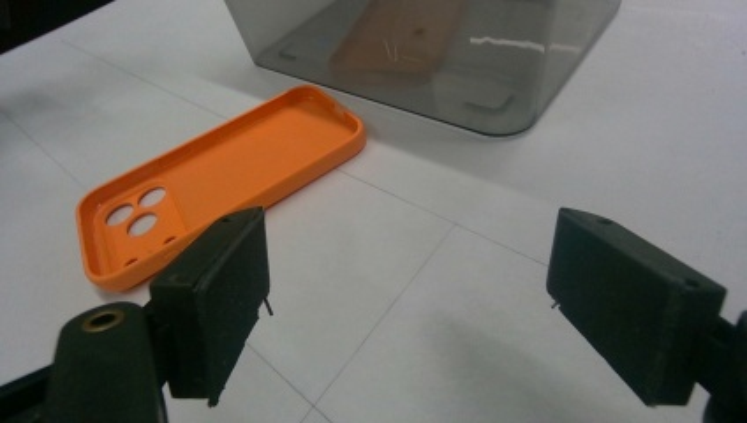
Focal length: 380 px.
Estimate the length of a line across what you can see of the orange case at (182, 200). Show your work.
Actual size ≈ 15.5 cm
Endpoints: (82, 255), (347, 111)
Size in the image = √((347 - 82)² + (255 - 111)²) = 302 px
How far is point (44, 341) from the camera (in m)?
0.171
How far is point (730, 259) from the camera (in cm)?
13.8
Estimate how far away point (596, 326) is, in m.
0.080
